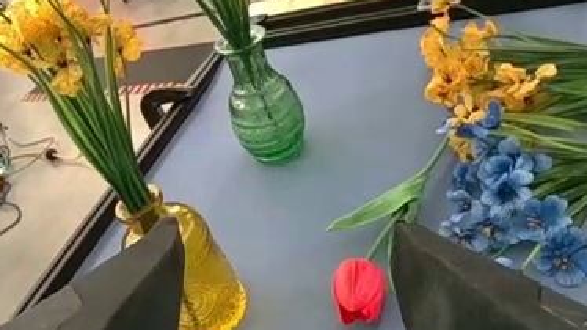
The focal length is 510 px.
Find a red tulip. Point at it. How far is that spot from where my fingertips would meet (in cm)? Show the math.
Where the fingertips would meet: at (290, 243), depth ≈ 11.0 cm
Red tulip: at (358, 277), depth ≈ 34.1 cm
Ahead = object depth − fingertip depth = 34.1 − 11.0 = 23.1 cm
Right of the fingertips ≈ 6.8 cm
Down from the fingertips ≈ 6.4 cm
Total distance = √(ahead² + right² + down²) = √(23.1² + 6.8² + 6.4²) = 24.9 cm
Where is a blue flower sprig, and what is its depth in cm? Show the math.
Position in the image: (498, 219)
Opposite edges: (463, 161), (581, 283)
Apparent size = √((581 − 463)² + (283 − 161)²) = 170 px
Actual size ≈ 11.6 cm
Depth = focal length × actual size ÷ apparent size = 510 × 11.6 ÷ 170 = 34.8 cm
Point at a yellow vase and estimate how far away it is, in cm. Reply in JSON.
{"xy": [212, 313], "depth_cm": 37.2}
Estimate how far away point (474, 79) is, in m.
0.446
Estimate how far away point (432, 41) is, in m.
0.443
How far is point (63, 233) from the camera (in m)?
2.103
